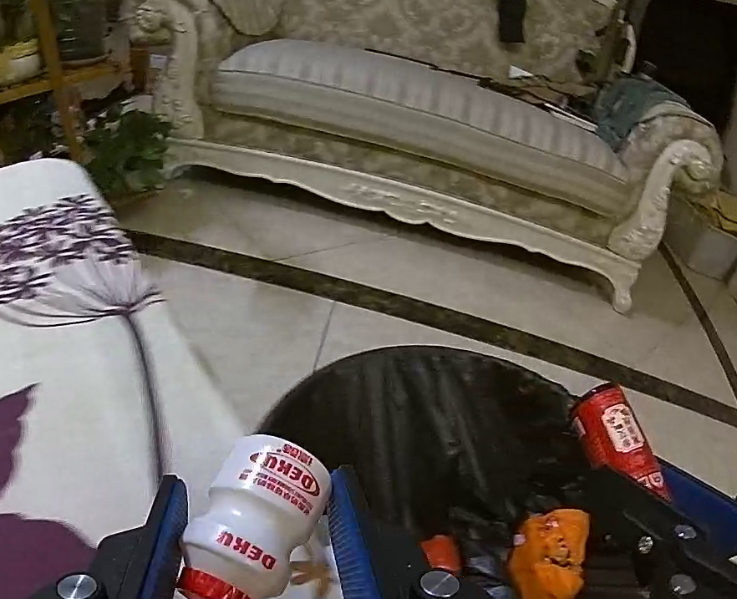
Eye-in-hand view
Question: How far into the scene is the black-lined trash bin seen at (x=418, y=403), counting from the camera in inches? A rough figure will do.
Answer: 13

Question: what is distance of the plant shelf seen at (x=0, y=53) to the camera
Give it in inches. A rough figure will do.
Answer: 32

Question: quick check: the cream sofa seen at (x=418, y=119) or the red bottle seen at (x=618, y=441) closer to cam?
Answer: red bottle

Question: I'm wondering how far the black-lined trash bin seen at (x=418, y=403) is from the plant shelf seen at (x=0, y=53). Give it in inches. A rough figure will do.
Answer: 44

